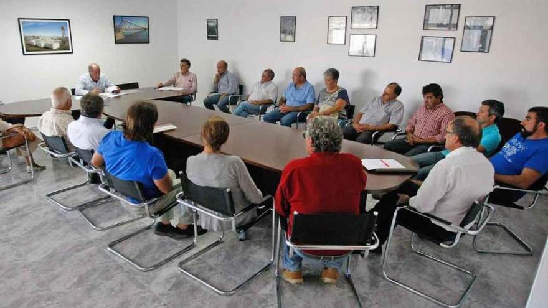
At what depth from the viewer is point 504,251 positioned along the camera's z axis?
9.66ft

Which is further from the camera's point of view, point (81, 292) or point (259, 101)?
point (259, 101)

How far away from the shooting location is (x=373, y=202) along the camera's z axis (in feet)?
12.2

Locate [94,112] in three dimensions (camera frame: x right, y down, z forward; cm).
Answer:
(-152, -35, 308)

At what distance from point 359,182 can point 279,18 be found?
15.4 feet

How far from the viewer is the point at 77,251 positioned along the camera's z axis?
2.72m

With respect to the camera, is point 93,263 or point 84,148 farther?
point 84,148

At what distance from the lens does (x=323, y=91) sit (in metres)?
5.08

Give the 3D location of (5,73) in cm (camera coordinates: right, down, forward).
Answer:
(-423, -127, 570)

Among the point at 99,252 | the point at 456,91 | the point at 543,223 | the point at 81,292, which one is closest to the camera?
the point at 81,292

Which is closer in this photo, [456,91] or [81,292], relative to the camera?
[81,292]

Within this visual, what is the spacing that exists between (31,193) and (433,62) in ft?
15.9

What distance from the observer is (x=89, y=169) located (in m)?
3.21

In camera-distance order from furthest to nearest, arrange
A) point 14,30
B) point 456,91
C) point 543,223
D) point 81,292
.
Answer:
point 14,30
point 456,91
point 543,223
point 81,292

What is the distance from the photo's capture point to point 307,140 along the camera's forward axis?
2041mm

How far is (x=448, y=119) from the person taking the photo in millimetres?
3883

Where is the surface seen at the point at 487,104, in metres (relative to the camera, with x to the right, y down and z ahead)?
(1.94, -0.45, 3.29)

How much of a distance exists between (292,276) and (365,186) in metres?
0.82

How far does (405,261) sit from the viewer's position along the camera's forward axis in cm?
274

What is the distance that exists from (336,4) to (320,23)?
37cm

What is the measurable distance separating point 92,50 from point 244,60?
275 centimetres

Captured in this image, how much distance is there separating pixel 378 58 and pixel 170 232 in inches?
145

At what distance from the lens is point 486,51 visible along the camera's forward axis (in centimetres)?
420
